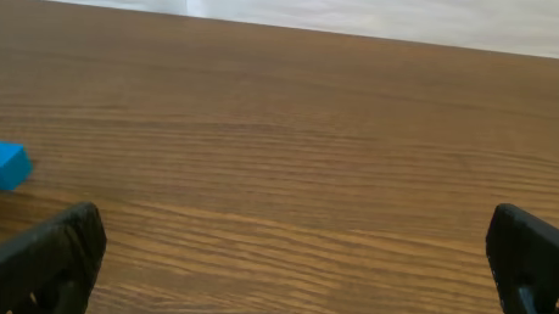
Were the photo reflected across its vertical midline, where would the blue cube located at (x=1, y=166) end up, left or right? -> right
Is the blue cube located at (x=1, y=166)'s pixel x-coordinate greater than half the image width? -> no
